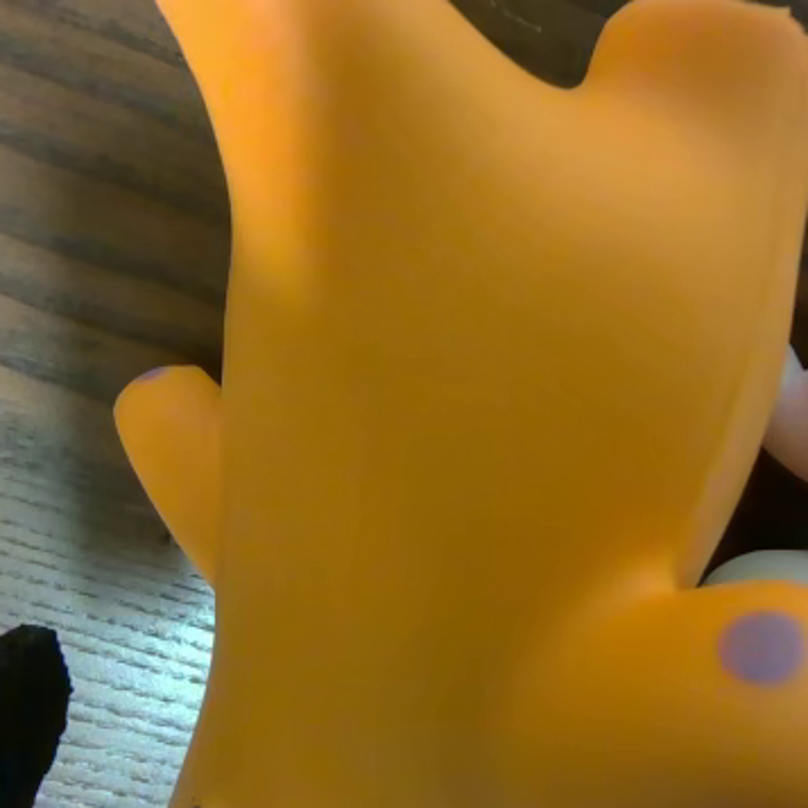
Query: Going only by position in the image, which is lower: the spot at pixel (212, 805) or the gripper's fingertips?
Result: the spot at pixel (212, 805)
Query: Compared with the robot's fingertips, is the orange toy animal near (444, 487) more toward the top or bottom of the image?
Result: top
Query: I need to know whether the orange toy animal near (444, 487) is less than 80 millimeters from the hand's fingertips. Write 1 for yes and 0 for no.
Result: 1
